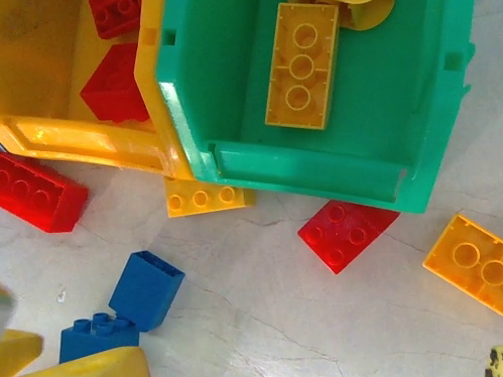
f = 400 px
Imagine showing someone this image flipped left-to-right; which object would they see farther left, the orange lego at (497,273) or the red lego at (347,234)? Return JSON. -> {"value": "the orange lego"}
Turned a quarter turn clockwise, would the orange lego at (497,273) sit above the red lego at (347,234) in the picture? Return JSON. -> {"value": "no"}
